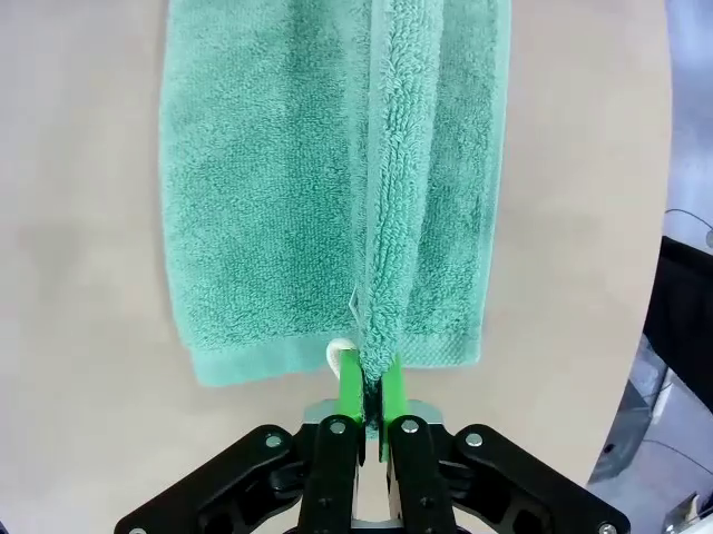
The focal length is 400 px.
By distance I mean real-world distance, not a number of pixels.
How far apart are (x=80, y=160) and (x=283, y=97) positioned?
0.116 meters

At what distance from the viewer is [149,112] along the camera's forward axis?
0.168 meters

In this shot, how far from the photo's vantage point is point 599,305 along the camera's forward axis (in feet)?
0.705

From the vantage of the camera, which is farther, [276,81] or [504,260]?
[504,260]

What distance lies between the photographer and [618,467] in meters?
0.912

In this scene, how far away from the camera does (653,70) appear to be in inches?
6.88

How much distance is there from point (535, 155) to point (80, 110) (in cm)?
23.8

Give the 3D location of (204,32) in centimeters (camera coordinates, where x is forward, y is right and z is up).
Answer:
(15.2, -7.0, 11.1)

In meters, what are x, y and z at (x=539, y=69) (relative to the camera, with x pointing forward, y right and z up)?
(0.174, 0.093, 0.106)

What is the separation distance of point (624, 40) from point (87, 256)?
1.078 feet

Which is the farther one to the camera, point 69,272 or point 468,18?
point 69,272

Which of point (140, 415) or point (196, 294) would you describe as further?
point (140, 415)

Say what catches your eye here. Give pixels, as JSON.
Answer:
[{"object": "small white tag", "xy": [335, 354]}]

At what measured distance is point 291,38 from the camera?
5.85 inches

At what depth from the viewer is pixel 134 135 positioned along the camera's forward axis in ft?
0.560

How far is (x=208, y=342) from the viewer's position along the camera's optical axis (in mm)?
177

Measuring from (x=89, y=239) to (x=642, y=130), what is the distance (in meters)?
0.319

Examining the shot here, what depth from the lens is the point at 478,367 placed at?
0.720 feet
